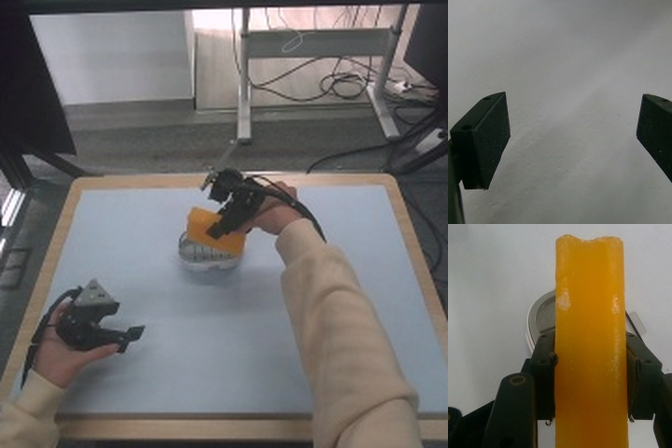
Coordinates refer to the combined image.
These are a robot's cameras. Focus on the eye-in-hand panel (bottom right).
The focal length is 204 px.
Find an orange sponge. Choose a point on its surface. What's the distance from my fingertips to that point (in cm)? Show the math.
Where the fingertips would meet: pixel (585, 347), depth: about 11.2 cm
Orange sponge: pixel (591, 340), depth: about 8.2 cm
Forward = object depth - fingertip depth = 8.2 - 11.2 = -3.0 cm
Right of the fingertips: about 0.0 cm
Down from the fingertips: about -0.5 cm
Distance = sqrt(forward^2 + right^2 + down^2) = sqrt((-3.0)^2 + 0.0^2 + (-0.5)^2) = 3.0 cm
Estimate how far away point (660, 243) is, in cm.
24.9
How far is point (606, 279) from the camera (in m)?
0.082
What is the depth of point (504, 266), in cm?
24.4
